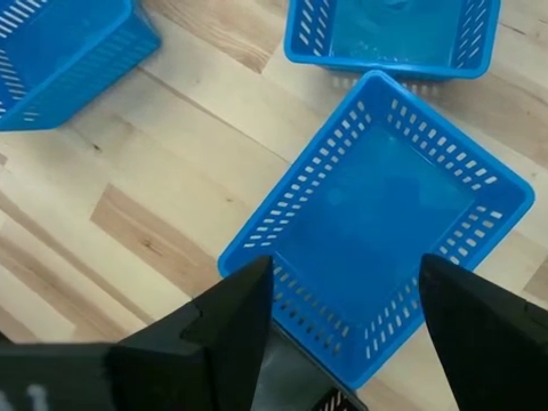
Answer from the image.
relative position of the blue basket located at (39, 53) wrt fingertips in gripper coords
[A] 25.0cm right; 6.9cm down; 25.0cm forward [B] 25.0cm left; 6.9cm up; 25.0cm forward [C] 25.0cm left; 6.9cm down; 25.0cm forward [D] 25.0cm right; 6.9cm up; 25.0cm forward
B

